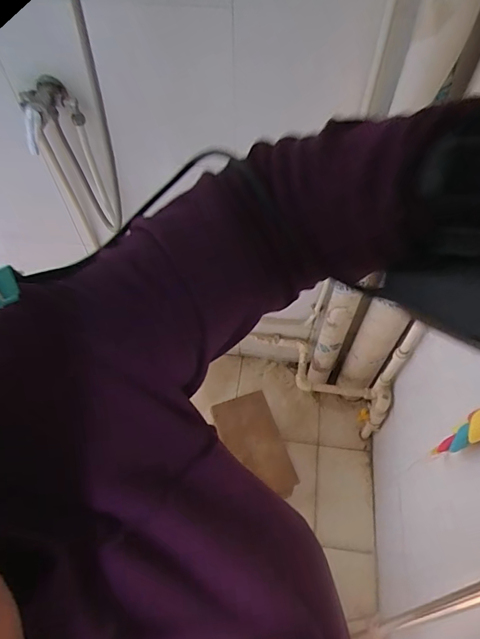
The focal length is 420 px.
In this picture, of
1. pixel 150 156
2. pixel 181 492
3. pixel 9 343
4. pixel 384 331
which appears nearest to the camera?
pixel 9 343

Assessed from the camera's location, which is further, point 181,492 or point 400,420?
point 400,420

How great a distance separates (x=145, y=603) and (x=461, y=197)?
0.219 metres

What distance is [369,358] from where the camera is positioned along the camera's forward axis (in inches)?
49.95

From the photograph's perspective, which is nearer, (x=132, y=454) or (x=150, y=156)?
(x=132, y=454)

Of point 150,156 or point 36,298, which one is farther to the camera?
point 150,156

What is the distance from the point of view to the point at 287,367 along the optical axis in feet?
5.354

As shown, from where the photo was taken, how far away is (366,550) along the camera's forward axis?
4.177ft

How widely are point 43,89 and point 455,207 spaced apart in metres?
0.884

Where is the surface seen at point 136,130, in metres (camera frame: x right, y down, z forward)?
(-0.318, -0.582, 1.270)

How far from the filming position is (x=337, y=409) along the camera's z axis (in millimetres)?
1514

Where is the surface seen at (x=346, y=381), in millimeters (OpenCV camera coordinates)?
(375, 219, 1461)

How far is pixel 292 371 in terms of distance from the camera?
1.631 metres

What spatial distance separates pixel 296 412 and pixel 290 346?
259 millimetres

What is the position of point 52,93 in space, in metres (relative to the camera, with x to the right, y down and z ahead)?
(-0.368, -0.444, 0.811)

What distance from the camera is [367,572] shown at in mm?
1222

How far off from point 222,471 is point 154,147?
1325 millimetres

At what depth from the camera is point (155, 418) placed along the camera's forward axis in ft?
0.728

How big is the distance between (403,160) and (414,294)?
0.061 metres

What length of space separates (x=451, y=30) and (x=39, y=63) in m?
0.666

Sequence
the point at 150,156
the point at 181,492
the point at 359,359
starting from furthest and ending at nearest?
the point at 150,156 → the point at 359,359 → the point at 181,492

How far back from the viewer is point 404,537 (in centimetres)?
101.5

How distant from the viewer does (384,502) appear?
3.897 feet
